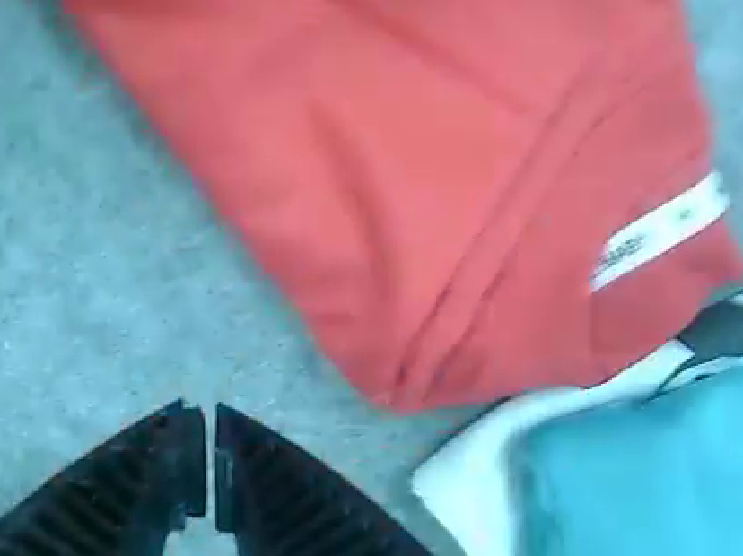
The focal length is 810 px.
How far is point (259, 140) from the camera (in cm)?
19.1
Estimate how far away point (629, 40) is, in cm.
18.8
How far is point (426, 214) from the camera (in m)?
0.192
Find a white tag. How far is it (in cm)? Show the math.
Pixel: (677, 221)
Endpoints: (594, 271), (724, 191)
Span in the image = sqrt((724 - 594)^2 + (271 - 191)^2) = 153 px
Physical span: about 3.6 cm
Depth = focal length * physical span / span in the image = 810 * 3.6 / 153 = 19.1 cm
